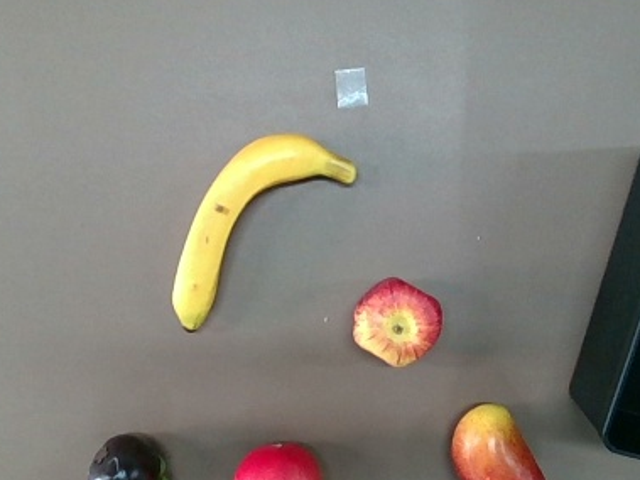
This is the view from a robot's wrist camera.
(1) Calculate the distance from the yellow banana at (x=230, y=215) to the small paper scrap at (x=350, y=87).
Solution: 143 millimeters
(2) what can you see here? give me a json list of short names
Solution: ["banana", "red and yellow apple", "red round fruit", "red and yellow mango-like fruit", "dark purple shiny fruit", "small shiny clear or silvery square", "black bin"]
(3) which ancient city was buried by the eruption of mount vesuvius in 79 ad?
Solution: pompeii
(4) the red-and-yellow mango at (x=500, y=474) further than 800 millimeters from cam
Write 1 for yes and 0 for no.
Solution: 0
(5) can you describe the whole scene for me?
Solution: several pieces of fruit are spread out on a plain grey-brown surface, with some cut off by the bottom of the picture. a small shiny square lies near the top, and part of a black container shows at the right edge.
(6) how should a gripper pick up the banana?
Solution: gently, around the middle of the curve
